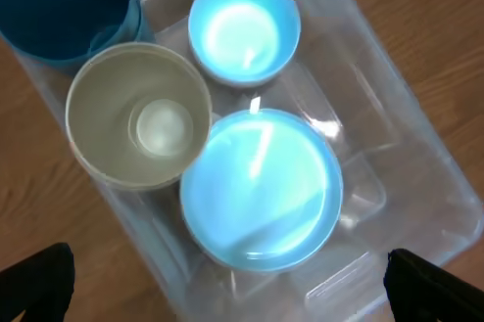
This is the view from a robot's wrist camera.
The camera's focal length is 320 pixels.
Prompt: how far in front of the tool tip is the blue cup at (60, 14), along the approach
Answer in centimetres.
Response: Around 21.2 cm forward.

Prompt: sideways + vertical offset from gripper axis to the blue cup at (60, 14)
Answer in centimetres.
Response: Shift 14.3 cm left and 5.6 cm up.

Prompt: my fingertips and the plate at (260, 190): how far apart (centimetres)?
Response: roughly 29.7 cm

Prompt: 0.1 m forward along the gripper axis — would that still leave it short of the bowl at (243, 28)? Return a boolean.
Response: true

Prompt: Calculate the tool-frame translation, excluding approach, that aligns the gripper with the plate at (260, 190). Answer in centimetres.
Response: Shift 3.3 cm right and 14.7 cm down.

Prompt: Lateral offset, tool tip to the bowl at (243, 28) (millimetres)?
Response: Roughly 11 mm right.

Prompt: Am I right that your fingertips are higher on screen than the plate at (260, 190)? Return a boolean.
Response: False.

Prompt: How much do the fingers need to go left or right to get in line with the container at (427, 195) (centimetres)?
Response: Around 21.6 cm right.

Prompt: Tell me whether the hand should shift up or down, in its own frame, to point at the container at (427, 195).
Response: Go down.

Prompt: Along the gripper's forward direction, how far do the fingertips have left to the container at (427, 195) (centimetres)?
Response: About 22.1 cm.

